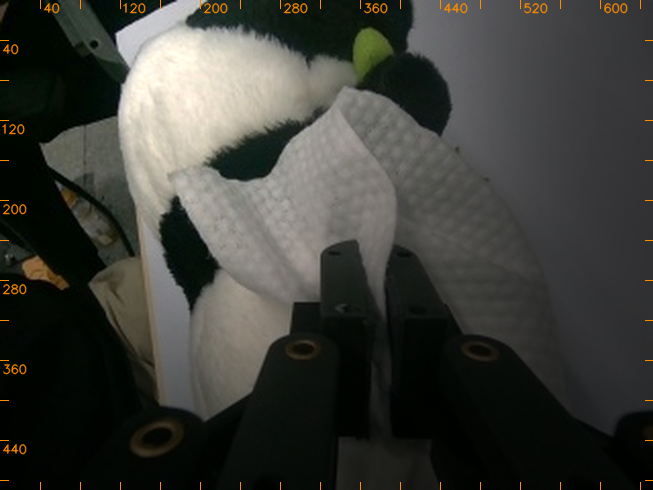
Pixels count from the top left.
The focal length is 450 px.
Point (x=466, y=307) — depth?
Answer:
10.0 cm.
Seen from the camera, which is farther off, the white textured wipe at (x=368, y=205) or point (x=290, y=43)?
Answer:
Point (x=290, y=43).
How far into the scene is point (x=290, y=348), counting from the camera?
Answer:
7.0 cm.
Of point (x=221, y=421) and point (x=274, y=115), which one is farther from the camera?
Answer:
Point (x=274, y=115).
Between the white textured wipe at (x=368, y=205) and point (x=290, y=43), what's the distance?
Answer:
9.4 cm.
